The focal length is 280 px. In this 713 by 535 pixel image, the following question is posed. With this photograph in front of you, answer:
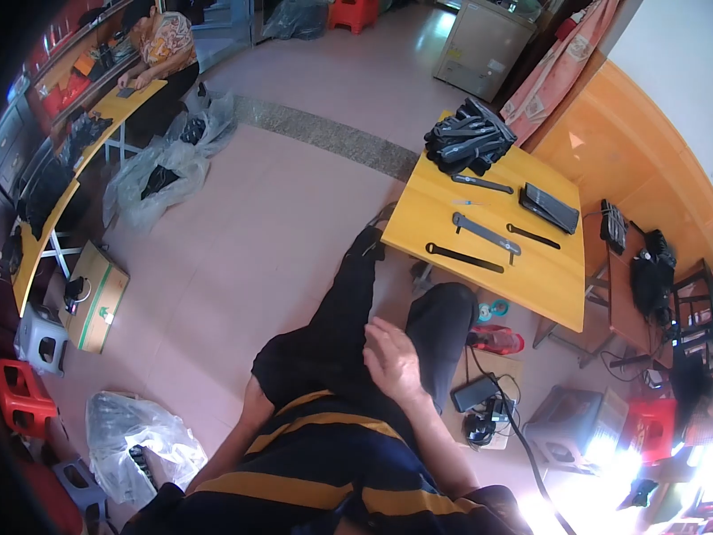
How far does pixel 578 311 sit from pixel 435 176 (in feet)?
1.78

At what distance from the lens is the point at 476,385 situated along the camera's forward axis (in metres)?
0.72

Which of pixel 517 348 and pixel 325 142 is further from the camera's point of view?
pixel 325 142

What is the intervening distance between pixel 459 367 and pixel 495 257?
35.8 centimetres

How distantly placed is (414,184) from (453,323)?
0.35 metres

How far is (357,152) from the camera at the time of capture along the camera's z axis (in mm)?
1315

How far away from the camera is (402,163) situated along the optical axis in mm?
1331

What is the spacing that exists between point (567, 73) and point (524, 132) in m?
0.31

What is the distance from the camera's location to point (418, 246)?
58.8cm

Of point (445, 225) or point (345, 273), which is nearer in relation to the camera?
point (445, 225)

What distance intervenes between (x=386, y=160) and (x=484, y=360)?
1043 millimetres

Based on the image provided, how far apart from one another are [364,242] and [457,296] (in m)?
0.42

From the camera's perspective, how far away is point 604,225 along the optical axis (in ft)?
2.04

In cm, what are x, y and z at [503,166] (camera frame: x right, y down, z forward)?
(44.9, -32.1, 72.8)

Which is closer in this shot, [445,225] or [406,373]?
[406,373]

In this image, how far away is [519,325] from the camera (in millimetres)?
1048

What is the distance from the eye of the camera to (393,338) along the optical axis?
0.46 meters

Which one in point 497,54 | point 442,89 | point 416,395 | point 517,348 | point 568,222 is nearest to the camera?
point 416,395

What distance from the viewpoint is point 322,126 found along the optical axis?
1.37 m

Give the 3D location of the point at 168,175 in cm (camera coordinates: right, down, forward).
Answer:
(-94.9, -44.2, 107.4)

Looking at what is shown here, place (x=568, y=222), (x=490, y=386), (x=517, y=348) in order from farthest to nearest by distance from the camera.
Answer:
1. (x=517, y=348)
2. (x=490, y=386)
3. (x=568, y=222)

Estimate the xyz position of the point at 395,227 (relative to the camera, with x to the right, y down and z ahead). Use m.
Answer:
(0.085, -0.087, 0.600)

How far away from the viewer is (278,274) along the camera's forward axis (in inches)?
42.11
